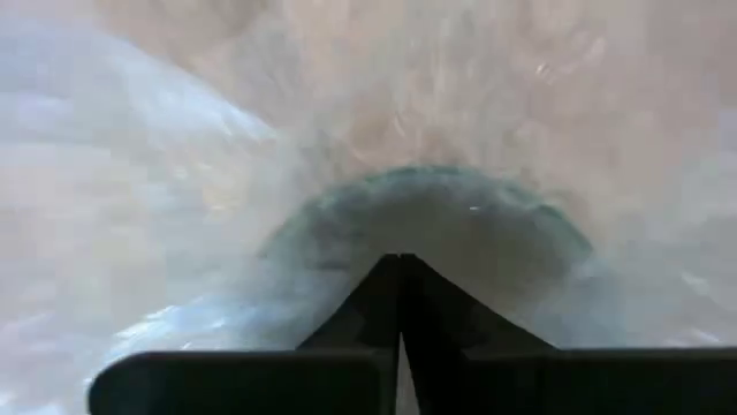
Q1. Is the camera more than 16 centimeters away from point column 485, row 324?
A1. nope

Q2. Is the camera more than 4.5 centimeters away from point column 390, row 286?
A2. yep

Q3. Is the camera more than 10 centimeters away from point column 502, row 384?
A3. nope

